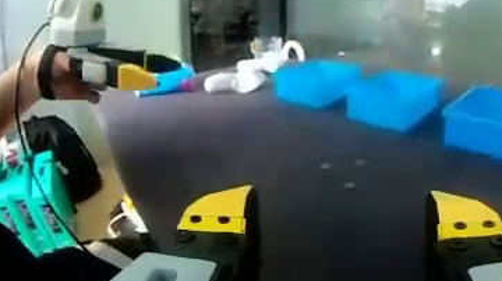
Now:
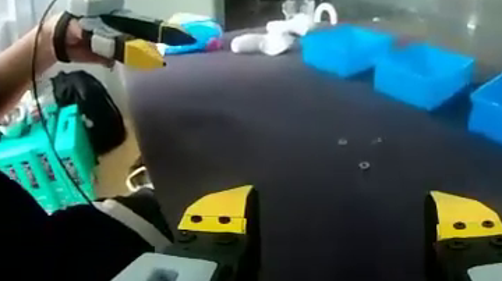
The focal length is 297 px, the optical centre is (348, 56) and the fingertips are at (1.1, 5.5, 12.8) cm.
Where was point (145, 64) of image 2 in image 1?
[140, 85]
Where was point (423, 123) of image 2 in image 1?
[399, 143]
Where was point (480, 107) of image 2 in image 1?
[453, 121]
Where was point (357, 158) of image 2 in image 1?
[341, 179]
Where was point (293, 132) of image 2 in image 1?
[275, 161]
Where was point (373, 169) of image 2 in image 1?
[357, 188]
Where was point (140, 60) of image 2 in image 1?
[135, 81]
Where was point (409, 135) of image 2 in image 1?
[388, 156]
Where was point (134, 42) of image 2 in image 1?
[126, 66]
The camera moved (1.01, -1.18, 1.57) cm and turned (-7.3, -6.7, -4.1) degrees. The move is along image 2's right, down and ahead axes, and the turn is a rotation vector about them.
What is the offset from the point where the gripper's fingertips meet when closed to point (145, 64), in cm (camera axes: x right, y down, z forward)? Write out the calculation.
In image 1: (140, 85)
Lens distortion: too large to triangulate
Estimated depth ≈ 24.7 cm
Right of the camera ≈ -20.4 cm
Down from the camera ≈ 0.9 cm
From the fingertips = (right, down, depth) - fingertips = (-20.4, 0.9, 24.7) - (1.1, 5.5, 12.8) = (-21.5, -4.6, 11.9) cm
Between the fingers? no
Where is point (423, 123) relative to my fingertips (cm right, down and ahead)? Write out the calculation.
In image 1: (399, 143)
Lens distortion: too large to triangulate
Estimated depth ≈ 37.8 cm
Right of the camera ≈ 9.9 cm
Down from the camera ≈ 8.9 cm
From the fingertips = (right, down, depth) - fingertips = (9.9, 8.9, 37.8) - (1.1, 5.5, 12.8) = (8.8, 3.4, 25.0) cm
Between the fingers? no
